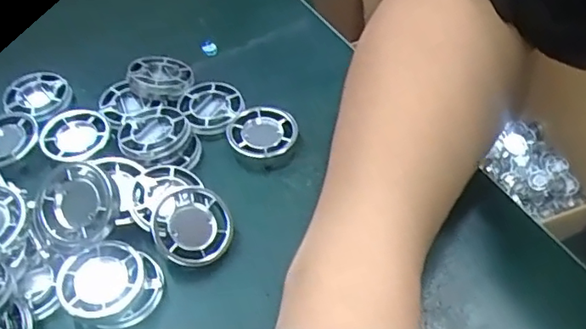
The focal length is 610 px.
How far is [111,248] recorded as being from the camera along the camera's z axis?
28.4 cm

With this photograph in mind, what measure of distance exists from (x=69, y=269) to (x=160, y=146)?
0.266 feet

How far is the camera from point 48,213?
0.942 ft

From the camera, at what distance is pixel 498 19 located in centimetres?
30.7

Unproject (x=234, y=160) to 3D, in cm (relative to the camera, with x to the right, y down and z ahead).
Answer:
(-3.2, -0.2, 33.4)

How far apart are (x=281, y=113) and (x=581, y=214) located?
0.59 metres

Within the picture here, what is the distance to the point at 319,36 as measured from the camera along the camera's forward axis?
16.38 inches

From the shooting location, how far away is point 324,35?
419mm

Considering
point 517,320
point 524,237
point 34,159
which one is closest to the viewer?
point 517,320

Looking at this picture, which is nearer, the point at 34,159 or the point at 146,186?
the point at 146,186

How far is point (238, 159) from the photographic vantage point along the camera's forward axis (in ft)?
1.10

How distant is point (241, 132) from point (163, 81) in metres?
0.07

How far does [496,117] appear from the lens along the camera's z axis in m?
0.30

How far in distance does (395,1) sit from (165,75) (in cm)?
14.5

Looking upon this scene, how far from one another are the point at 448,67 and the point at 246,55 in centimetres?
14.5

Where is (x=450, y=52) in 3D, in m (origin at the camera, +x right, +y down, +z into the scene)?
(0.078, -0.056, 0.302)

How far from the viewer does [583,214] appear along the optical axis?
79.7cm

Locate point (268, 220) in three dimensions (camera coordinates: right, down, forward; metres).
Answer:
(-0.012, 0.029, 0.315)

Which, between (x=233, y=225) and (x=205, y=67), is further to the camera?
(x=205, y=67)

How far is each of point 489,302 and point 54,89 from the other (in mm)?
281

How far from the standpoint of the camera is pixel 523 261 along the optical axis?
0.985ft

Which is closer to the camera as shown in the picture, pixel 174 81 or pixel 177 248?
pixel 177 248

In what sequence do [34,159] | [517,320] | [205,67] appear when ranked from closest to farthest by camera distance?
[517,320], [34,159], [205,67]
